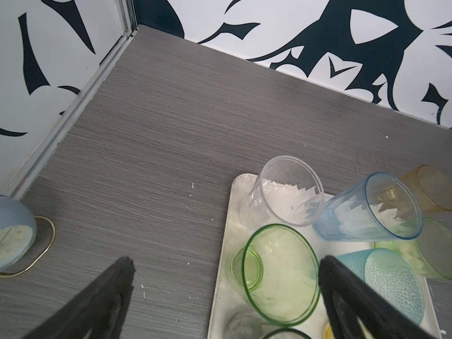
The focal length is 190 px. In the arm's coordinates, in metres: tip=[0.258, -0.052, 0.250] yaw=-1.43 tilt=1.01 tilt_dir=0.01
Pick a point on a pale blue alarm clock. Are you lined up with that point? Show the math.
Pale blue alarm clock: pixel (0, 238)
Where the gripper would land, going straight down: (190, 276)
Offset right in the picture ≈ -0.219 m
Offset up in the picture ≈ 0.033 m
Picture right, in the arm's axes = (cos(yaw), sin(yaw)) = (cos(-1.43), sin(-1.43)) = (0.140, -0.990)
Picture up, in the arm's axes = (-sin(yaw), cos(yaw)) = (0.990, 0.140)
Move = offset right × picture right + offset up × picture up = -0.219 × (0.140, -0.990) + 0.033 × (0.990, 0.140) = (0.002, 0.221) m
Target = tip + move = (0.258, -0.052) + (0.002, 0.221) = (0.260, 0.169) m
Length of the move = √(0.002² + 0.221²) = 0.221 m
Lined up (within 0.02 m)? 0.221 ≥ 0.02, so no
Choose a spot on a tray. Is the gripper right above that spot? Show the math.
Tray: pixel (228, 303)
Where the gripper would land, going straight down: (190, 276)
Offset right in the picture ≈ 0.058 m
Offset up in the picture ≈ -0.032 m
Picture right, in the arm's axes = (cos(yaw), sin(yaw)) = (cos(-1.43), sin(-1.43)) = (0.140, -0.990)
Picture up, in the arm's axes = (-sin(yaw), cos(yaw)) = (0.990, 0.140)
Move = offset right × picture right + offset up × picture up = 0.058 × (0.140, -0.990) + (-0.032) × (0.990, 0.140) = (-0.024, -0.062) m
Target = tip + move = (0.258, -0.052) + (-0.024, -0.062) = (0.234, -0.114) m
Length of the move = √((-0.024)² + (-0.062)²) = 0.066 m
Lined up (within 0.02 m)? 0.066 ≥ 0.02, so no
